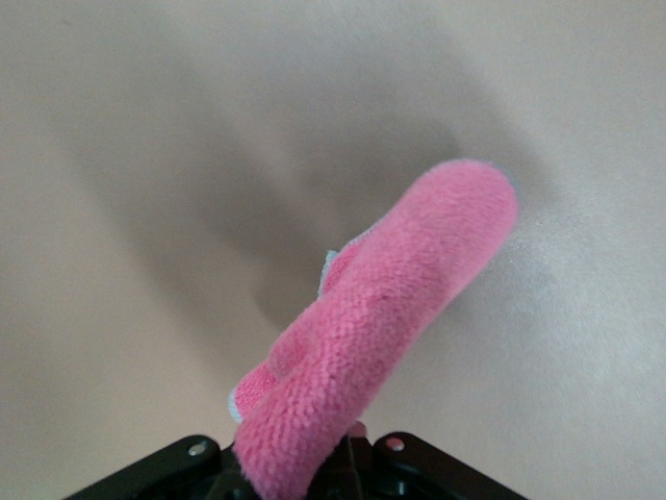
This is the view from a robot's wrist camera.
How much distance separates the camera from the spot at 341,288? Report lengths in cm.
roughly 14 cm
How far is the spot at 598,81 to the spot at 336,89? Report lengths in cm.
roughly 12 cm
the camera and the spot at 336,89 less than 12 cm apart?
no
